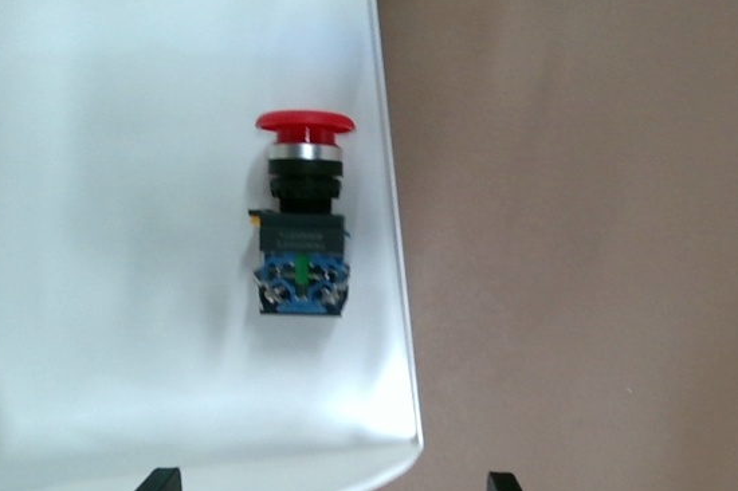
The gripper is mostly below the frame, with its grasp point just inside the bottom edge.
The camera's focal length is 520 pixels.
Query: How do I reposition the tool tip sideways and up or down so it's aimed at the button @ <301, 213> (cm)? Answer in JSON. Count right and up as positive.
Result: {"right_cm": -1.6, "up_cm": 8.6}
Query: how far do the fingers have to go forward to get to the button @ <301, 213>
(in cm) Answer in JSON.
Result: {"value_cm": 4.3}
